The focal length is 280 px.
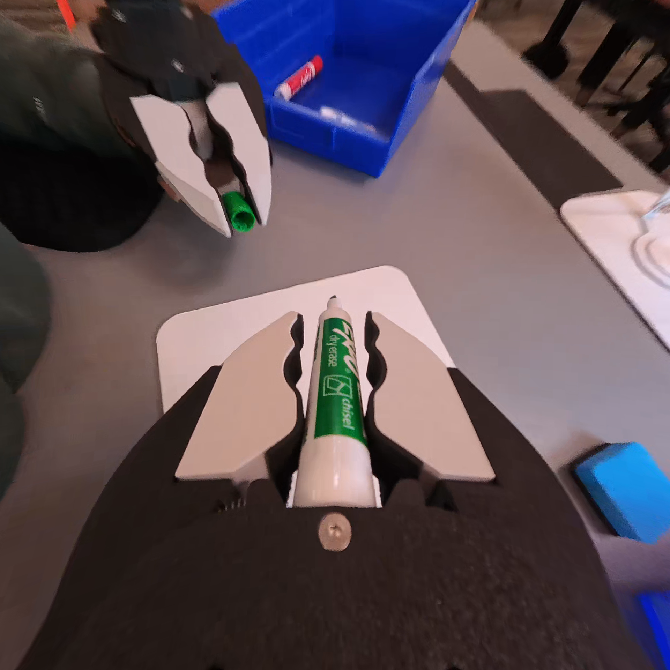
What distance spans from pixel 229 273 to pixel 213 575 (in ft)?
0.83

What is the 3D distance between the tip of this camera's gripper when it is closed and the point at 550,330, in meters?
0.24

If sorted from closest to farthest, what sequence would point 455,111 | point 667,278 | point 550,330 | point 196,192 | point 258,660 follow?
point 258,660
point 196,192
point 550,330
point 667,278
point 455,111

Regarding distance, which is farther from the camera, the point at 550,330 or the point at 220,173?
the point at 550,330

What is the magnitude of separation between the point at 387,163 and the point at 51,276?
0.38m

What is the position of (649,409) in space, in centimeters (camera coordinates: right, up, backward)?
(27.0, -6.4, -24.1)

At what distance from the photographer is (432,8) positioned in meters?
0.39

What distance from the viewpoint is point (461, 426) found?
0.07m

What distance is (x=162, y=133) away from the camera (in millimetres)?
172

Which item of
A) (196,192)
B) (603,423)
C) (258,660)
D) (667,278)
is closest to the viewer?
(258,660)

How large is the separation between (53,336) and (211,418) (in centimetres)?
24.4

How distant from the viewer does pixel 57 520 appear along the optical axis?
175mm

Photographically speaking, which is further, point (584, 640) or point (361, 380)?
point (361, 380)

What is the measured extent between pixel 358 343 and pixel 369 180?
0.22m

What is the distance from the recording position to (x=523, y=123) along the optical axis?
43.2cm

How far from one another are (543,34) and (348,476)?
13.390ft

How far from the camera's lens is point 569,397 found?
0.24 meters

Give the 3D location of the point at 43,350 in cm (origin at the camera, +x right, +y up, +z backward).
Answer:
(-22.7, -1.2, -21.9)

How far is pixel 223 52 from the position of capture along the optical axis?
18.6 centimetres

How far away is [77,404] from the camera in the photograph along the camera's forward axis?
0.670ft

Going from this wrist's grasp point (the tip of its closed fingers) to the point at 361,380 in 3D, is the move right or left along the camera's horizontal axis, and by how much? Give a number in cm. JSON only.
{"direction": "right", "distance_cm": 2.2}

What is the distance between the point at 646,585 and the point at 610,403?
123mm

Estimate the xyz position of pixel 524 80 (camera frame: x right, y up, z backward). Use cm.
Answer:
(33.6, 45.2, -49.8)

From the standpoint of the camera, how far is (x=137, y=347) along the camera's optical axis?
22.7cm

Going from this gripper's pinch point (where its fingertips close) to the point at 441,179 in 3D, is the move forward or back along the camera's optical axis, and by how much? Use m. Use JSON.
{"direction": "forward", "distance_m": 0.211}

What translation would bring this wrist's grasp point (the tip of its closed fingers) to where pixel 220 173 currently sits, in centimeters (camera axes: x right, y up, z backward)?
(-9.7, 12.9, -9.4)

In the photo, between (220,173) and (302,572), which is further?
(220,173)
